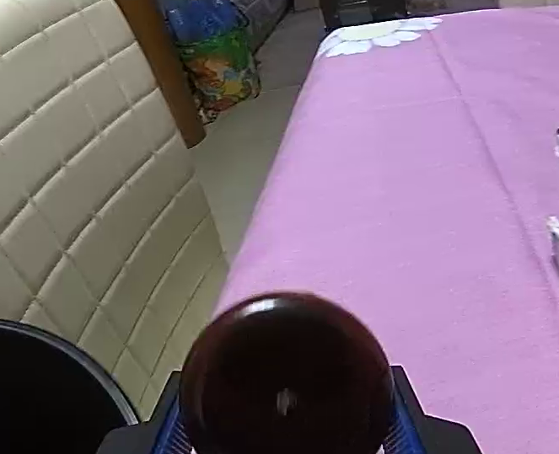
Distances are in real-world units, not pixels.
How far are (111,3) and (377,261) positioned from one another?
0.455 meters

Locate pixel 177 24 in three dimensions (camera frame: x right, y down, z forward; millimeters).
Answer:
(-501, -1002, 2388)

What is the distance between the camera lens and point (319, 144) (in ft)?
1.227

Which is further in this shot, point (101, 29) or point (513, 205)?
point (101, 29)

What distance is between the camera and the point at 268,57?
3270 mm

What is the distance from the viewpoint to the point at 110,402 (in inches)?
8.57

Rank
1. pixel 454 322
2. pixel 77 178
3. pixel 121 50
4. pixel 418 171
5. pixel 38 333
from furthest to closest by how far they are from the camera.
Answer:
pixel 121 50 > pixel 77 178 > pixel 418 171 > pixel 38 333 > pixel 454 322

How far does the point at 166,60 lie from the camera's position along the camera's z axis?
220.0cm

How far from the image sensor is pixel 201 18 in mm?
2414

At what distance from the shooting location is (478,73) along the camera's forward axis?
41.1 centimetres

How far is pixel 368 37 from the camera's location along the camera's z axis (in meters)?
0.565

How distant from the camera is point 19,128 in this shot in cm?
40.7

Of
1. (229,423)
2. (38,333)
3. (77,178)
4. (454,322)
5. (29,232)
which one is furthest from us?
(77,178)

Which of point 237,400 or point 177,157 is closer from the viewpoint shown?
point 237,400

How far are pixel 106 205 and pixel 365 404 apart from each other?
1.465 ft

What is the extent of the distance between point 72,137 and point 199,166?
1.747m

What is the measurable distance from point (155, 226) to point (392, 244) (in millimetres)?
370

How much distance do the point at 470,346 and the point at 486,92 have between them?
254mm

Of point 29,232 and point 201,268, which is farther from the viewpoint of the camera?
point 201,268

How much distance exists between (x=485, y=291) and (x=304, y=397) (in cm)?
14.2

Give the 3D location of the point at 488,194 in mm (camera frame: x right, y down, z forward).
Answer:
(115, -19, 271)

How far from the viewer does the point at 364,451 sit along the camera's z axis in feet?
0.334

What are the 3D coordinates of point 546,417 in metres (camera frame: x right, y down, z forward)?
(0.095, 0.067, 0.157)
